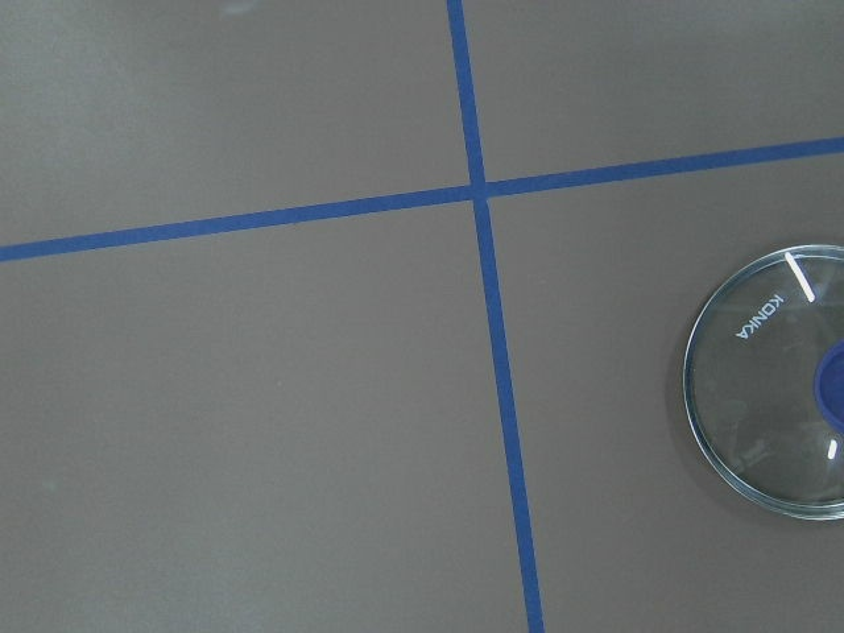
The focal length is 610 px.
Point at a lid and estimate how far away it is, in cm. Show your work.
Position in the image: (762, 372)
Edges: (763, 257), (763, 504)
Size in pixels = 504 - 257 = 247 px
Physical size ≈ 15.9 cm
Distance = focal length × physical size / size in pixels = 610 × 15.9 / 247 = 39.3 cm
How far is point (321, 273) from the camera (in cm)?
41.2
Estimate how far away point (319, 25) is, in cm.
41.6
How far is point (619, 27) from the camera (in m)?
0.410
